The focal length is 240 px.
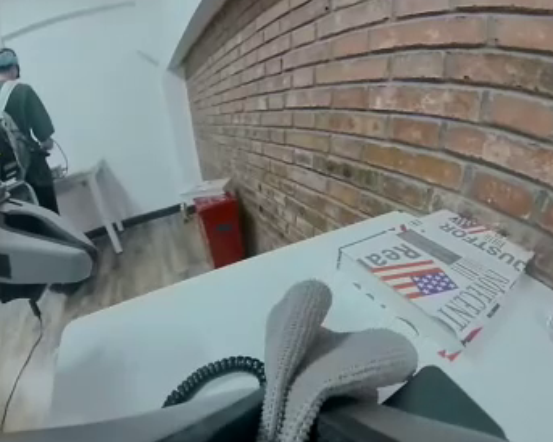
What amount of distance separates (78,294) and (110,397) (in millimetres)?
1896

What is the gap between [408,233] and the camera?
32.1 cm

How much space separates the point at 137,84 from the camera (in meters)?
2.020

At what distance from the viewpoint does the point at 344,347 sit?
0.094 meters

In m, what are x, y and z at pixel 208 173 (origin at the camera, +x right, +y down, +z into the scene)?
(-0.582, -0.420, 2.099)

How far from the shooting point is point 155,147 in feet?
7.534

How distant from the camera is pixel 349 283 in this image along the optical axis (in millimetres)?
284

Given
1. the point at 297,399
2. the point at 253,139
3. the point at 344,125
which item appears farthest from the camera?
the point at 253,139

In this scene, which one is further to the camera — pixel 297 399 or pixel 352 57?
pixel 352 57

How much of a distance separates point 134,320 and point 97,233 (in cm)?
255.9

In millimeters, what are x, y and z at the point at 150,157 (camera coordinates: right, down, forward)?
(-1244, -666, 2312)

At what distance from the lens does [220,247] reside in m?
1.334

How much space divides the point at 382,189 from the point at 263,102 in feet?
2.021

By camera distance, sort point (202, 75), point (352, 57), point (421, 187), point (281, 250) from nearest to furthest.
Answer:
1. point (281, 250)
2. point (421, 187)
3. point (352, 57)
4. point (202, 75)

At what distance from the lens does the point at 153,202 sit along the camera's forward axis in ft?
8.178

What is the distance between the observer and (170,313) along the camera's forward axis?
25.4 centimetres

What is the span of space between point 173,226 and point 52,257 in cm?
237.2

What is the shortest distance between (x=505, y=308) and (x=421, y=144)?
311 mm

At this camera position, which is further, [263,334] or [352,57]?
[352,57]

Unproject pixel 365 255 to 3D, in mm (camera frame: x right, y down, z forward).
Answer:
(105, 39, 277)

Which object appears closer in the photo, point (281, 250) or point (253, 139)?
point (281, 250)

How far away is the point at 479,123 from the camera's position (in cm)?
30.9

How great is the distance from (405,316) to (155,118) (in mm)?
2601
